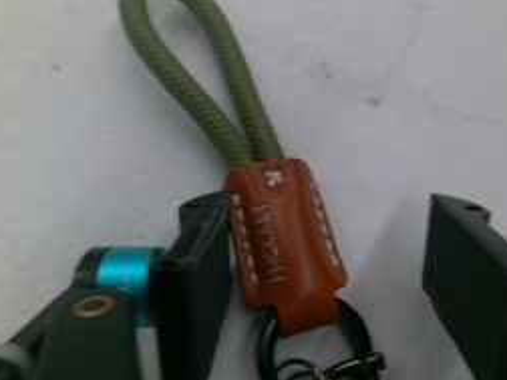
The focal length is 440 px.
[request] In this image, is the brown leather tag at 290,262 narrower than 3.6 cm? Answer yes or no.
[reply] Yes
[request] Whats the length of the brown leather tag at 290,262
[reply] 4.0 cm
[request] How far does the brown leather tag at 290,262 lie from the point of view of this shot?
[reply] 9.7 cm
